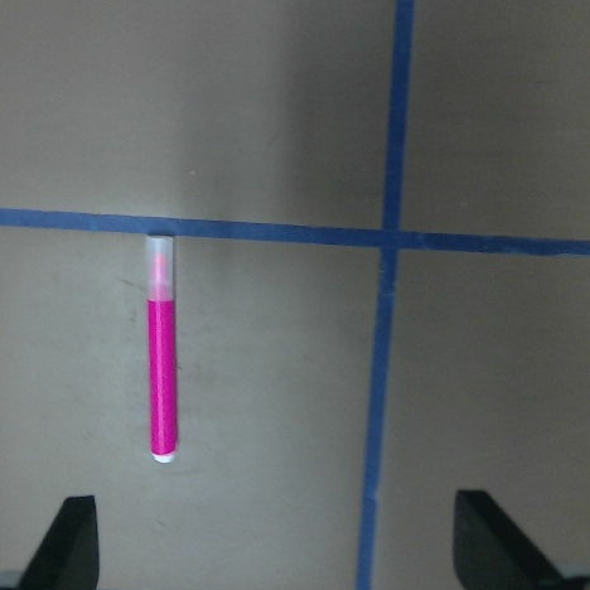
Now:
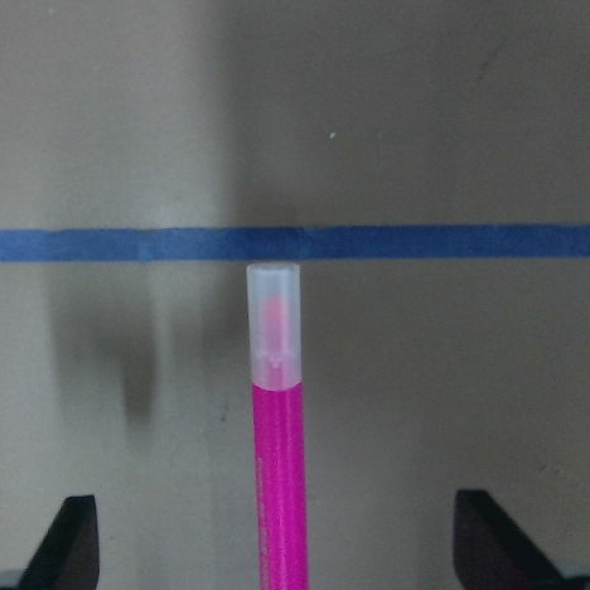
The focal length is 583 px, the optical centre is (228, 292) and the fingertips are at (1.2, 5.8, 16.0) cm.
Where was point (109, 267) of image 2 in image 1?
[74, 233]
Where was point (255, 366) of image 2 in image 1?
[148, 289]
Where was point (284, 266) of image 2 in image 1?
[164, 237]
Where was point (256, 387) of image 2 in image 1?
[149, 301]
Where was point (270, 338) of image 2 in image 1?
[156, 274]
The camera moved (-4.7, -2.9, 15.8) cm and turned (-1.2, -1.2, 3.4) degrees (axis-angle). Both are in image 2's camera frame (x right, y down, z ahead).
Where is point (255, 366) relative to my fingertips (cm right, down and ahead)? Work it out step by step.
Match in image 1: (148, 289)
Lens distortion: small
With the camera's turn undone = (148, 289) rotated by (1.2, 1.2, -3.4) degrees = (160, 281)
Shift in x = 160 - 255 = -95 px
Pixels from centre = 160 - 228 = -68 px
Depth = (focal length · move right - pixels from centre · move ahead) / shift = (583 · (-4.7) - (-68) · 15.8) / (-95) = (-2740.1 - (-1074.4)) / (-95) = -1665.7 / (-95) = 17.5 cm
Right of the camera = (x - centre x) · depth / focal length = (255 - 228) · 17.5 / 583 = 0.8 cm
Down from the camera = (y - centre y) · depth / focal length = (366 - 292) · 17.5 / 583 = 2.2 cm
Offset = (right, down, depth) - fingertips = (0.8, 2.2, 17.5) - (1.2, 5.8, 16.0) = (-0.4, -3.6, 1.5) cm
If I closed now, would that point be between the fingertips? no
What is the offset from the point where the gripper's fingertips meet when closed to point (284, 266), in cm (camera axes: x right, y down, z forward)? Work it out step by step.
Match in image 1: (164, 237)
Lens distortion: small
With the camera's turn undone = (164, 237) rotated by (1.2, 1.2, -3.4) degrees = (173, 228)
Shift in x = 173 - 284 = -111 px
Pixels from centre = 173 - 228 = -55 px
Depth = (focal length · move right - pixels from centre · move ahead) / shift = (583 · (-4.7) - (-55) · 15.8) / (-111) = (-2740.1 - (-869)) / (-111) = -1871.1 / (-111) = 16.9 cm
Right of the camera = (x - centre x) · depth / focal length = (284 - 228) · 16.9 / 583 = 1.6 cm
Down from the camera = (y - centre y) · depth / focal length = (266 - 292) · 16.9 / 583 = -0.8 cm
Offset = (right, down, depth) - fingertips = (1.6, -0.8, 16.9) - (1.2, 5.8, 16.0) = (0.4, -6.6, 0.9) cm
If I closed now, would that point be between the fingertips? no
